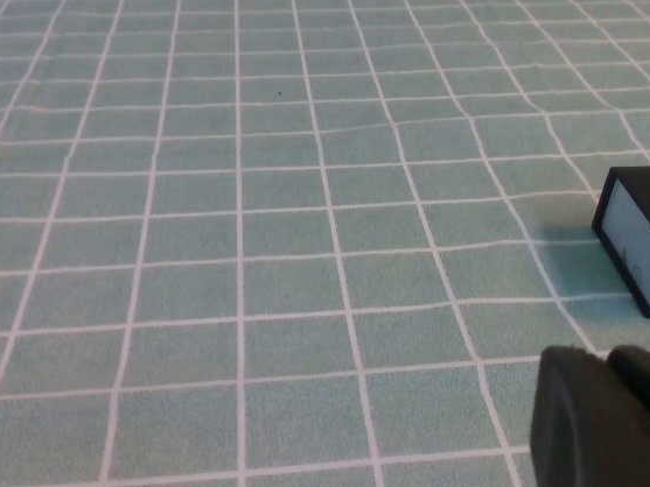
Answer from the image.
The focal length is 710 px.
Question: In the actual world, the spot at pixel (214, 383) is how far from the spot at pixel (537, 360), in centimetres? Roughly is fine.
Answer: approx. 14 centimetres

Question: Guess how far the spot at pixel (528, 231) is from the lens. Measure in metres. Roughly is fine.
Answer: approx. 0.37 metres

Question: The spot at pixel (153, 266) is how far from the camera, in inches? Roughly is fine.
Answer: approx. 14 inches

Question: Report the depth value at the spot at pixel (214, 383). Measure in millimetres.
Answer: approx. 288 millimetres

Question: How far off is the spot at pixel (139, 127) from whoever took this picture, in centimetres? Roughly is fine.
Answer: approx. 46 centimetres

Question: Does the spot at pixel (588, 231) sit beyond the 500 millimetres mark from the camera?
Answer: nope

